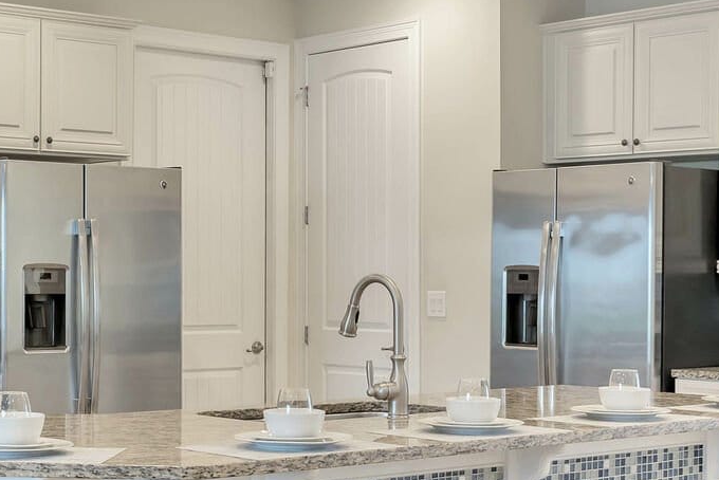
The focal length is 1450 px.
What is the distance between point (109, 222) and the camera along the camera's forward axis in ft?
18.8

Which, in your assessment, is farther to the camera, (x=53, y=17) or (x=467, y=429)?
(x=53, y=17)

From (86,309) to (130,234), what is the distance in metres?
0.37

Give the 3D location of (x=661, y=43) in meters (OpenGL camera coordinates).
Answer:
(1.22, 0.79, -6.07)

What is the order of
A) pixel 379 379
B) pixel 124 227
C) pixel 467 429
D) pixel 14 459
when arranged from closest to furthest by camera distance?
pixel 14 459, pixel 467 429, pixel 379 379, pixel 124 227

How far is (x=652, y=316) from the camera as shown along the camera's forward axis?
5.63 m

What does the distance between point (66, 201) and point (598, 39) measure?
2349 mm

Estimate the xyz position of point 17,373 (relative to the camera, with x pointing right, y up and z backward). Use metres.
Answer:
(-1.30, -0.51, -5.45)

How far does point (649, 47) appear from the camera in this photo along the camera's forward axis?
611 centimetres

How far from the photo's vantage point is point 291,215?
719 cm

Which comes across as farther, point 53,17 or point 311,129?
point 311,129

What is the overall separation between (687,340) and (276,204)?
7.50 ft

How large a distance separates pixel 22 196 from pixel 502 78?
6.89 feet

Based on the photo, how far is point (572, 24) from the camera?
6327mm

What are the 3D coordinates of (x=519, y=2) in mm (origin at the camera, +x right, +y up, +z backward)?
(681, 1014, -6359)

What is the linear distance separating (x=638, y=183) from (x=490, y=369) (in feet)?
3.42

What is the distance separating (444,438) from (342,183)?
150 inches

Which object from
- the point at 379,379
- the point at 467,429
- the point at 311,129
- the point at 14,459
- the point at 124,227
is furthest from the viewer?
the point at 311,129

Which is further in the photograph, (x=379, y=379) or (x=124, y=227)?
(x=124, y=227)

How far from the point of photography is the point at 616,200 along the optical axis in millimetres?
5731

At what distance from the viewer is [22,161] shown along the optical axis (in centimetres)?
563

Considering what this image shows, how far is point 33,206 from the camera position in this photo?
5519 millimetres

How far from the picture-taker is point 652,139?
610cm
